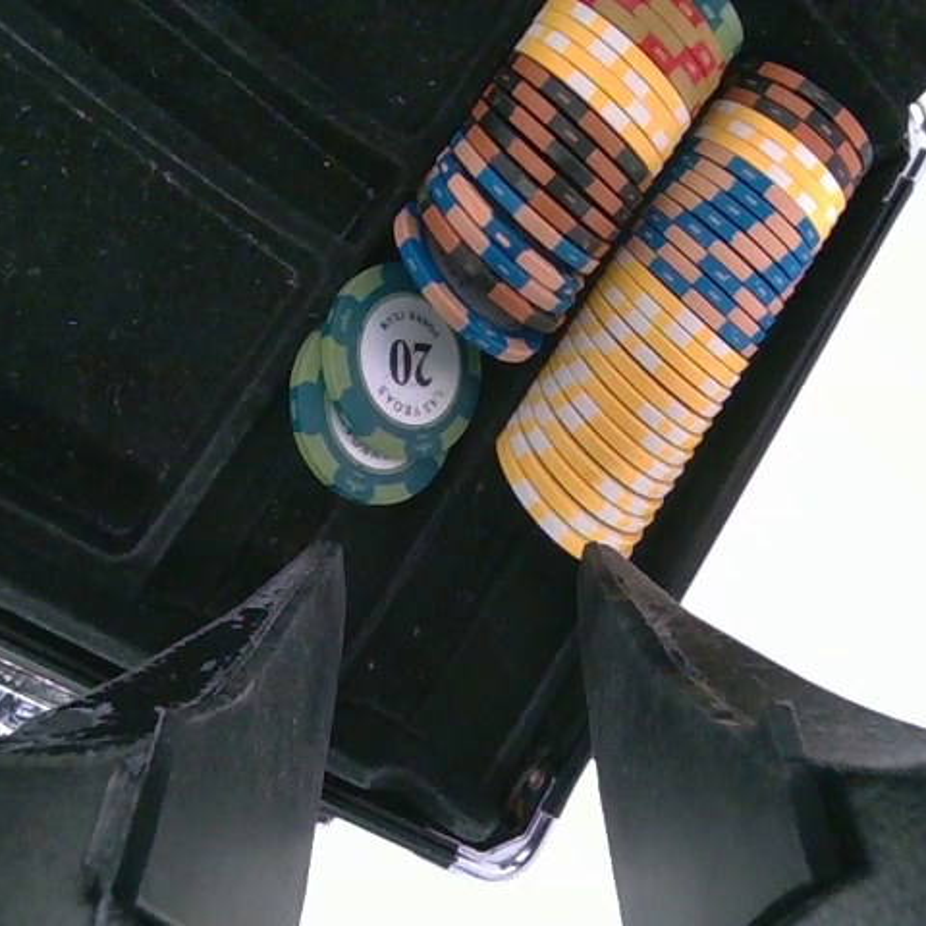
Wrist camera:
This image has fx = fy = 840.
How much farther forward along the tool axis is the yellow disc located at (568, 62) than the fingertips? Give it in millimetres.
78
Estimate how much forward motion is left before the fingertips draw even with the chip located at (369, 477). Give it in millimetres.
20
Does reaching the chip located at (369, 477) mean moving the hand left or right?
left
Determine the left-right offset of the yellow disc located at (568, 62) from the fingertips. Give it in millimetres.
right by 21
